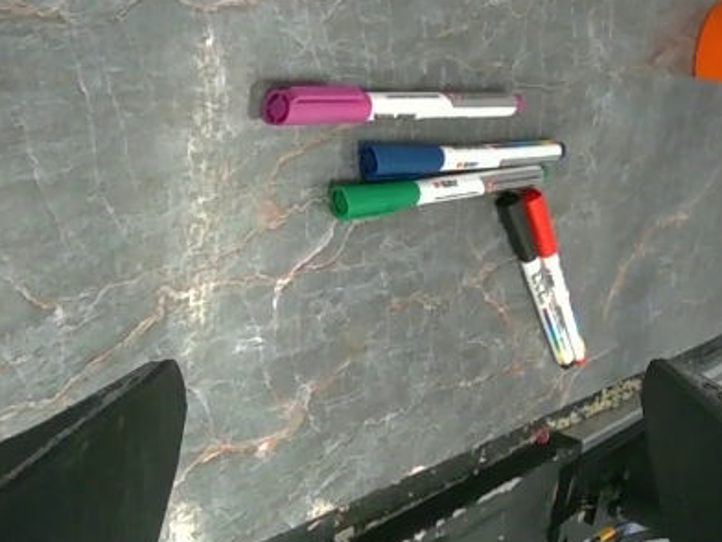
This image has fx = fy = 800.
In the real scene, the surface at (450,2) and the markers near (389,107) are separated by 57 mm, point to point.
The surface at (557,17) and the surface at (711,520) are 312 mm apart.
Of the markers near (389,107) and the surface at (557,17), the camera is closer to the markers near (389,107).
Straight-line distance, the surface at (70,225) to the surface at (536,421): 332 mm.
From the viewpoint of this photo, the surface at (536,421) is 482 mm away.
Measured point to point, the surface at (35,395) and the surface at (498,203) are 223 mm apart.
Of the surface at (450,2) and the surface at (711,520), the one farther from the camera is the surface at (450,2).
Seen from the camera, of the surface at (70,225) and the surface at (498,203) the further one is the surface at (498,203).
